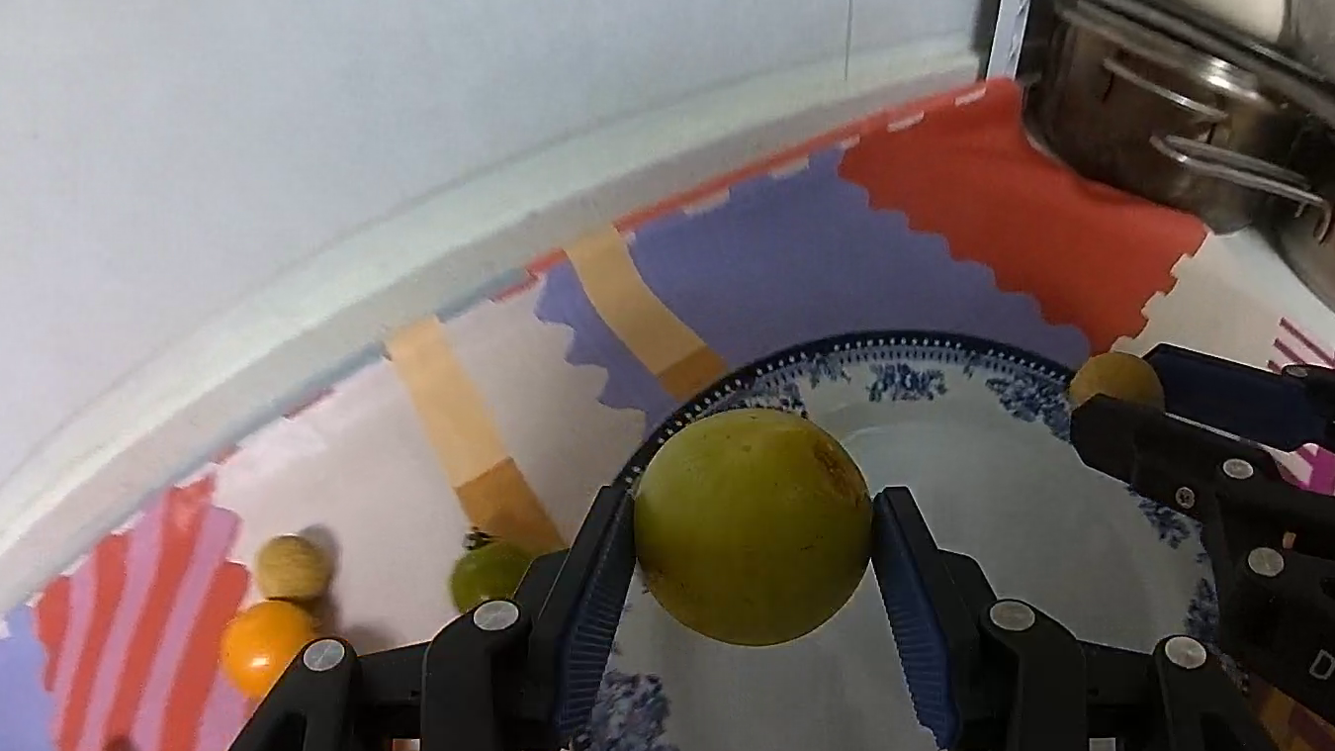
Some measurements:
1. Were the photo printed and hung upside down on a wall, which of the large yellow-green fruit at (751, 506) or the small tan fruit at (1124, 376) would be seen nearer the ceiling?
the large yellow-green fruit
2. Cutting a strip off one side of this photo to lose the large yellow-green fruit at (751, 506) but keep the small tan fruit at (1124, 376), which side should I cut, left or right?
left
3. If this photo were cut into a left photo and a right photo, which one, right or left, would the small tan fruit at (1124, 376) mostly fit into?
right
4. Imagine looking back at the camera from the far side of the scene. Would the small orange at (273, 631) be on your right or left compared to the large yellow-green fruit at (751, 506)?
right
